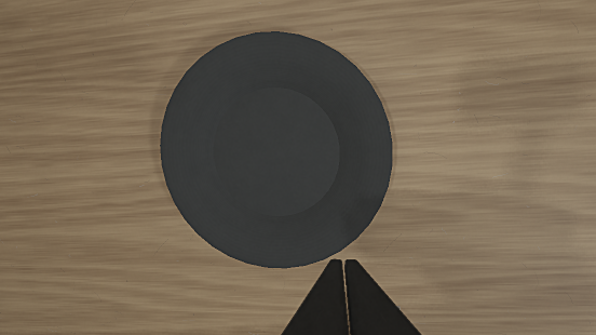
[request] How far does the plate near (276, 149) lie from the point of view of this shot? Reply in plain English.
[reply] It's roughly 0.280 m from the lens.
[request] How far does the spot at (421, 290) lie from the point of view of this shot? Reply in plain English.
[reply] It's roughly 0.281 m from the lens.
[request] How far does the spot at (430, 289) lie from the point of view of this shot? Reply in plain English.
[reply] It's roughly 0.280 m from the lens.
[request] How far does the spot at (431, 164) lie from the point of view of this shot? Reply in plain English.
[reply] It's roughly 0.265 m from the lens.
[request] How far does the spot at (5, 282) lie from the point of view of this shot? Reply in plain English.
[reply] It's roughly 0.352 m from the lens.
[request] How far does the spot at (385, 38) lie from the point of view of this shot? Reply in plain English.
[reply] It's roughly 0.256 m from the lens.
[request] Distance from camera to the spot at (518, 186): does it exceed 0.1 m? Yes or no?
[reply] Yes.
